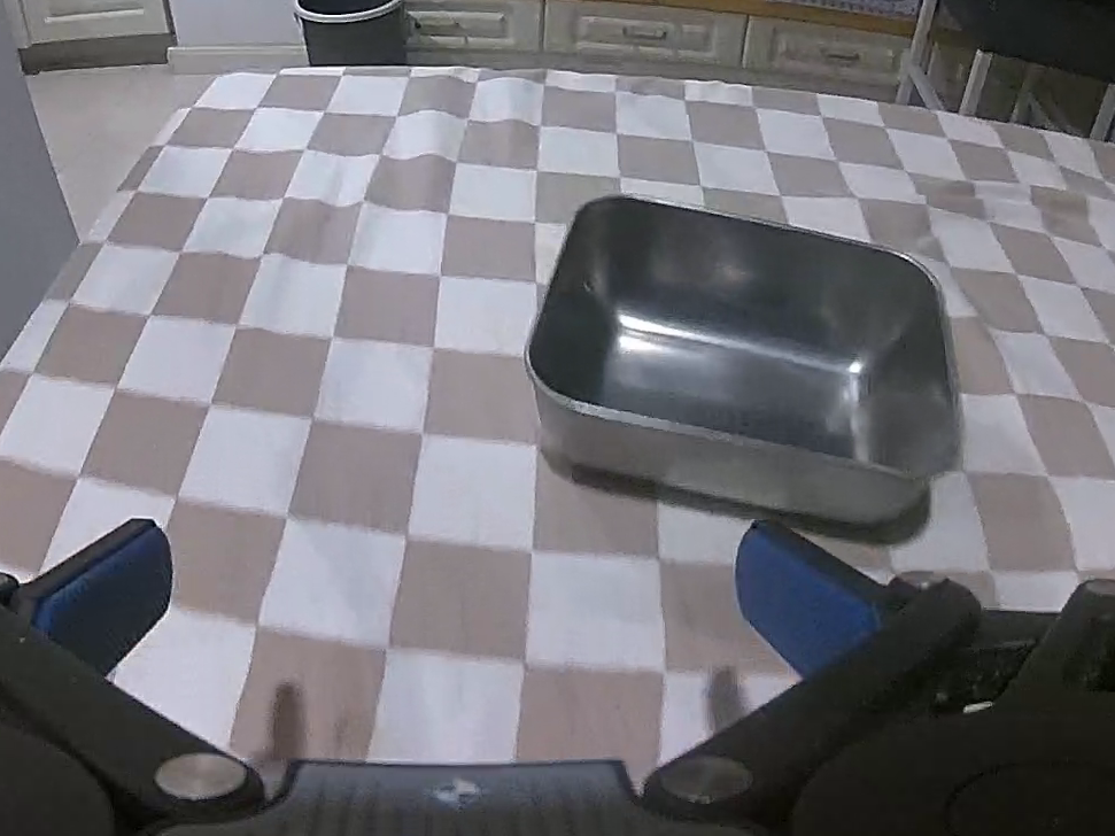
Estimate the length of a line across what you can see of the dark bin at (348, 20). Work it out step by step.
Real size ~ 23.6 cm
Edge pixels: (296, 19), (408, 19)
Size in pixels = 408 - 296 = 112 px
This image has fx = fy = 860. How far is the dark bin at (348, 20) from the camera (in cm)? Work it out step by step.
Distance from the camera = focal length * real size / size in pixels = 860 * 23.6 / 112 = 181.2 cm
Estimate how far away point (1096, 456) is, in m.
0.263
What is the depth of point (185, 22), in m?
1.942
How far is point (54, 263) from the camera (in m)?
1.027
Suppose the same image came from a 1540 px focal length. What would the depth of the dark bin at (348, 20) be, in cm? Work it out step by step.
Distance from the camera = focal length * real size / size in pixels = 1540 * 23.6 / 112 = 324.5 cm
